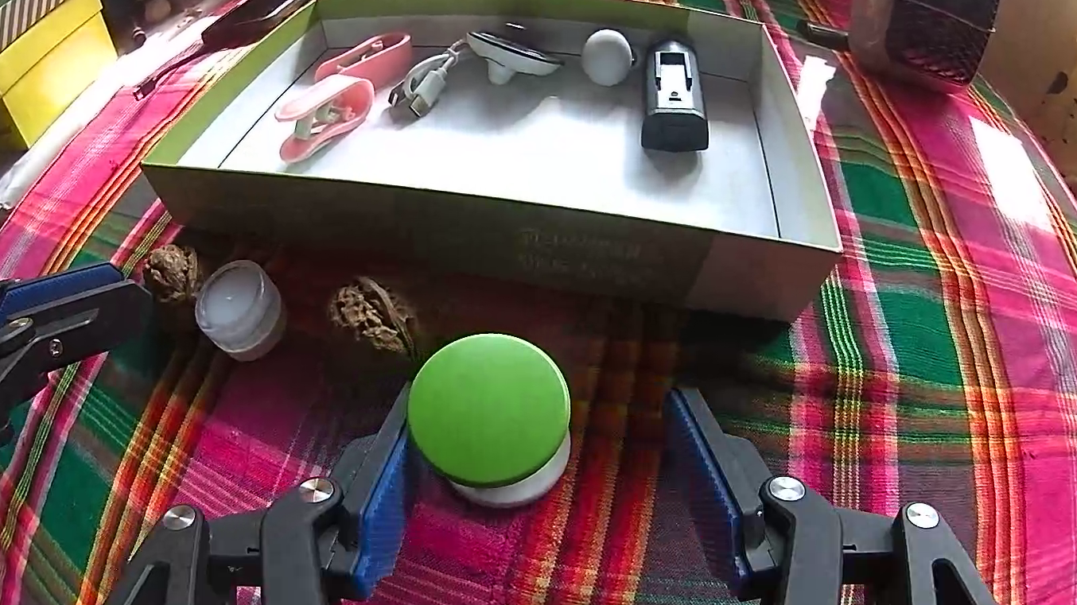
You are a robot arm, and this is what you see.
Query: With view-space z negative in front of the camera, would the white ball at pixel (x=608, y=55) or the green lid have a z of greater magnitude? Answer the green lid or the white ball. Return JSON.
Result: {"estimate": "the white ball"}
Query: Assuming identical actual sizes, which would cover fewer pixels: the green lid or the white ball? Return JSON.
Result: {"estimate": "the white ball"}
